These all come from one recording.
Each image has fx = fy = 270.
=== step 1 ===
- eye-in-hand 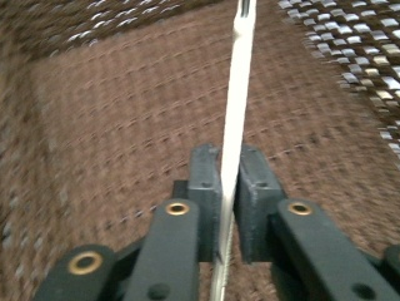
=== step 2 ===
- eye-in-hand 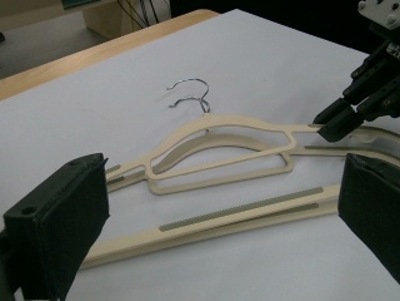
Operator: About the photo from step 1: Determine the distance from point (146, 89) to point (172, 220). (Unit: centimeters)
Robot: 19.2cm.
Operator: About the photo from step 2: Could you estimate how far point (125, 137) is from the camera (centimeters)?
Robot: 31.8cm.
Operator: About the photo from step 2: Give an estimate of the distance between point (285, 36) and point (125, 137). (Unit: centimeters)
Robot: 38.4cm.
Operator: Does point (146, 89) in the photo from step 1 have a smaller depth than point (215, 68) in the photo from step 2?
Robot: Yes.
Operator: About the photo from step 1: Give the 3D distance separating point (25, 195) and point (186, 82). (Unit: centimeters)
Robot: 15.2cm.
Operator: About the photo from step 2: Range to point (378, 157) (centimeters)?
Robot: 30.6cm.
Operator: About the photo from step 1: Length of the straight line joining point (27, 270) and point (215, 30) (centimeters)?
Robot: 24.4cm.
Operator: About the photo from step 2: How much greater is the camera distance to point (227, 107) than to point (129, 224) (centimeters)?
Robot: 12.4cm.
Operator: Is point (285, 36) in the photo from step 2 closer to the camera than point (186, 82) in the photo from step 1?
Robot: No.
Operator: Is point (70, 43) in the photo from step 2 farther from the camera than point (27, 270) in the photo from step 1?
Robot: Yes.
